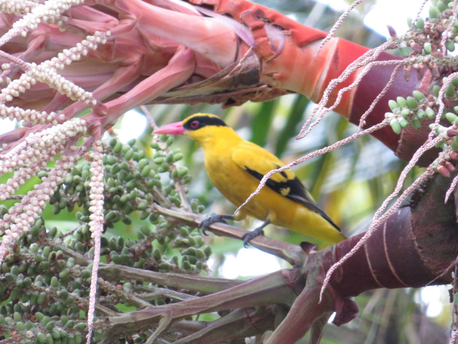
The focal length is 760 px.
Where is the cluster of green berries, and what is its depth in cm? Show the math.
Pixel: (409, 111)
Opposite edges: (385, 118), (434, 102)
Size in pixels = sqrt((434 - 385)**2 + (118 - 102)**2) = 52 px
Real size ~ 5.3 cm
Distance = focal length * real size / size in pixels = 760 * 5.3 / 52 = 77.5 cm
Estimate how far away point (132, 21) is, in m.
0.863
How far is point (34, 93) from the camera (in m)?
0.894
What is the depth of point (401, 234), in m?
0.870
